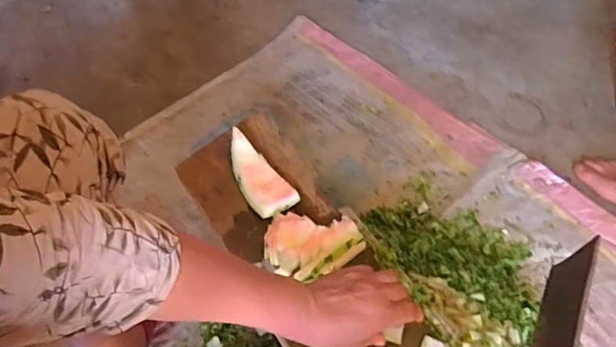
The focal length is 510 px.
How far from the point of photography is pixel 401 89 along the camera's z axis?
1.126m

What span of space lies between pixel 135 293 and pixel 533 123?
0.945 metres

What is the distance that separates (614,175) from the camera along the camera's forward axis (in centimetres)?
97.9

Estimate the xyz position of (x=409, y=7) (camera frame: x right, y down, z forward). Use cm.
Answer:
(25.2, -41.8, 131.5)

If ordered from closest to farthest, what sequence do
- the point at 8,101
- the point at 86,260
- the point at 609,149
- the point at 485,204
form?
the point at 86,260
the point at 8,101
the point at 485,204
the point at 609,149

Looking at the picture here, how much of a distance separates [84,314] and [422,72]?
96.7 cm

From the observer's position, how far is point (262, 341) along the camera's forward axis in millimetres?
777

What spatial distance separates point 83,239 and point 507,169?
86.3cm

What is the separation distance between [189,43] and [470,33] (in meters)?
0.678

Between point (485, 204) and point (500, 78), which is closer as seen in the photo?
point (485, 204)

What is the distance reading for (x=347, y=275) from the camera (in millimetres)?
534

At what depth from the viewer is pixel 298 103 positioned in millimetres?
1089

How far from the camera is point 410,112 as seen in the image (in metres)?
1.098

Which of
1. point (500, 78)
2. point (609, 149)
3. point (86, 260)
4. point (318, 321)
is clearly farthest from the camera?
point (500, 78)

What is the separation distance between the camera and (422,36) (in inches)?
49.53

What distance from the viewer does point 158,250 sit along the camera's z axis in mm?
367

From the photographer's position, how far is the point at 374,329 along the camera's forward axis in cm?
50.7

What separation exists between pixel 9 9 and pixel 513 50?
125.3 cm

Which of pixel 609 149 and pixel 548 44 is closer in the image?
pixel 609 149

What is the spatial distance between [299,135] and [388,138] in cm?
18.2

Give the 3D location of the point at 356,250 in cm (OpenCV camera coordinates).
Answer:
(5.6, 9.4, 62.5)

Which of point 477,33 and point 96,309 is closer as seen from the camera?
point 96,309

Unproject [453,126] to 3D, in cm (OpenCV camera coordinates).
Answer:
(29.1, -9.5, 106.9)
